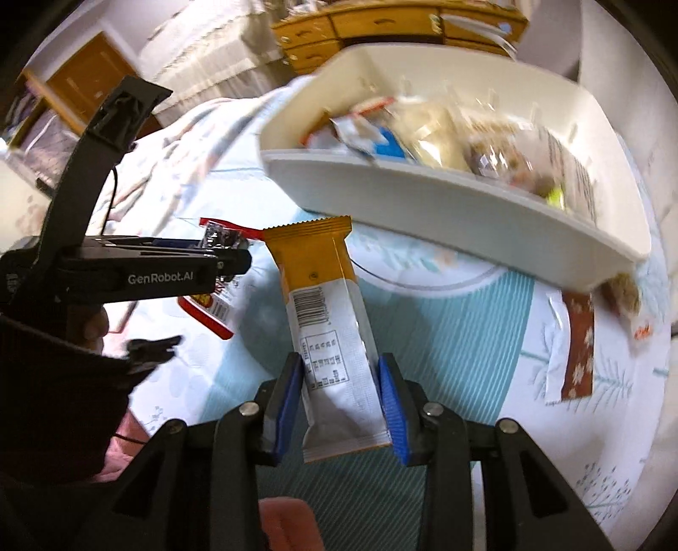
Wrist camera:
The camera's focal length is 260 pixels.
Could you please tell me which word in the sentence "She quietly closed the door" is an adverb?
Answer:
The word "quietly"
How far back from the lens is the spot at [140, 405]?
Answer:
244 mm.
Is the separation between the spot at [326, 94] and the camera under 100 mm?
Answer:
No.
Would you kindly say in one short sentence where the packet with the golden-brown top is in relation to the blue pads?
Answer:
The packet is between the two blue pads.
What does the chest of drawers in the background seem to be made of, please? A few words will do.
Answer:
Varnished brown wood
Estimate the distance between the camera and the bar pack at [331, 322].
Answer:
123 mm.
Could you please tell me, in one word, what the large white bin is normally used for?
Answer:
Storage
